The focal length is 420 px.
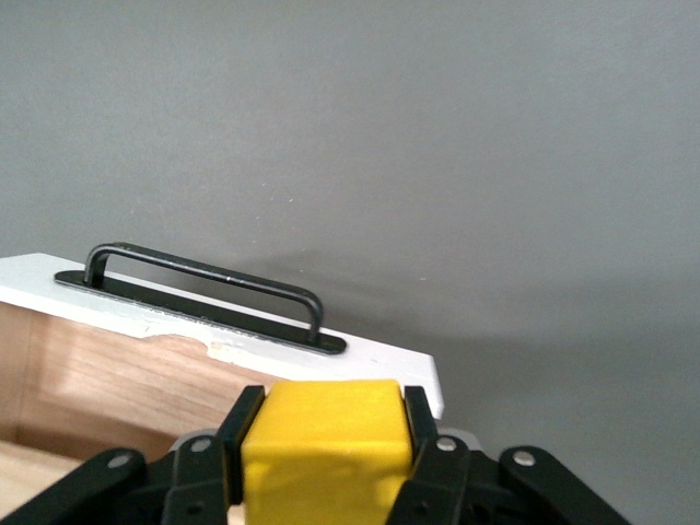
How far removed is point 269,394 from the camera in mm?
153

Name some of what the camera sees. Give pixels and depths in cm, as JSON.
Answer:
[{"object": "handle", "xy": [212, 271], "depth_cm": 28.2}, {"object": "block", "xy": [323, 443], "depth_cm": 12.2}]

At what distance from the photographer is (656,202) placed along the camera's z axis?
1.288 feet

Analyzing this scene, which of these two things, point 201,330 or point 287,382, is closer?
point 287,382

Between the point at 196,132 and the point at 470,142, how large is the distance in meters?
0.266

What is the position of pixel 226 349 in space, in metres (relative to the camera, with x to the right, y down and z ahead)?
(-0.074, 0.050, 0.250)

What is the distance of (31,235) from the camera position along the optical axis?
44.5cm

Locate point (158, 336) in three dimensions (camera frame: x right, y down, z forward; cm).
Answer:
(-14.9, 5.5, 32.2)

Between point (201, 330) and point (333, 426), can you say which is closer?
point (333, 426)

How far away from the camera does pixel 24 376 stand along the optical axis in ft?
1.101

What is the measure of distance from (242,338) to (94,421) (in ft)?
0.576

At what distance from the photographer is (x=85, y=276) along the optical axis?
0.931 ft

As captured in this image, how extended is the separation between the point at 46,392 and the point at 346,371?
10.16 inches

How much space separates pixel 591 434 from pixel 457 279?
0.711 ft

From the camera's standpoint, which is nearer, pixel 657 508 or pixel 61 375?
pixel 61 375

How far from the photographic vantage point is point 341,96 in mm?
398

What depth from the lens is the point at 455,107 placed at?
39.2 cm

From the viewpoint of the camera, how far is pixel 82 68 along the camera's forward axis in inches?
16.23
